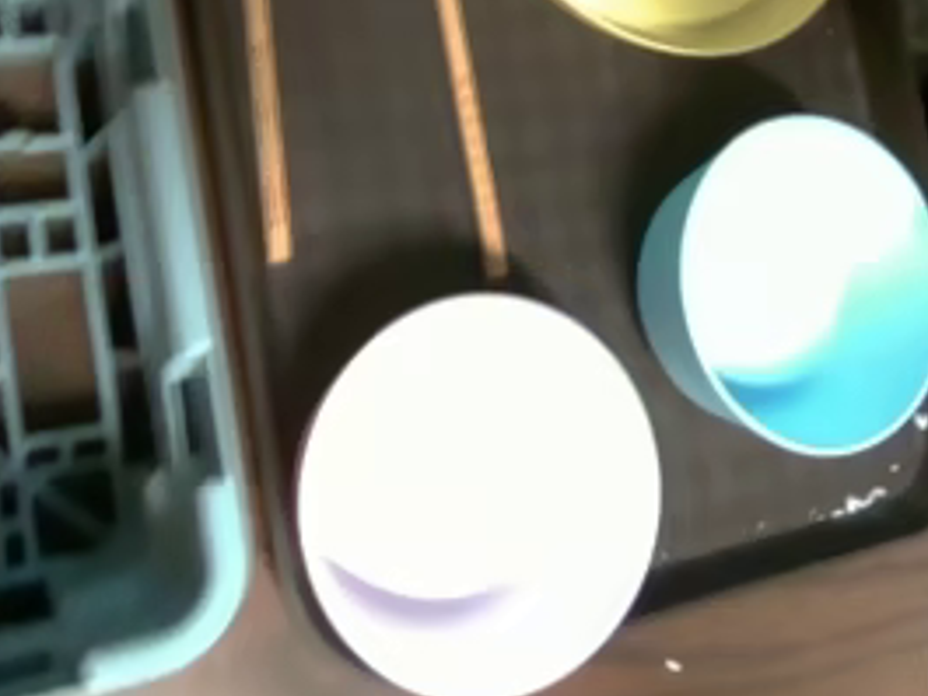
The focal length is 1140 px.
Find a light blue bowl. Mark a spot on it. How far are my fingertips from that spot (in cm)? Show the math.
Where the fingertips would meet: at (371, 623), depth ≈ 9.5 cm
Light blue bowl: at (821, 407), depth ≈ 42.2 cm
Forward = object depth − fingertip depth = 42.2 − 9.5 = 32.7 cm
Right of the fingertips ≈ 16.4 cm
Down from the fingertips ≈ 3.5 cm
Straight-line distance = √(forward² + right² + down²) = √(32.7² + 16.4² + 3.5²) = 36.7 cm
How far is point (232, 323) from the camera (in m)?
0.366
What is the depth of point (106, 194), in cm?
34.4
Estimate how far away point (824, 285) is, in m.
0.445
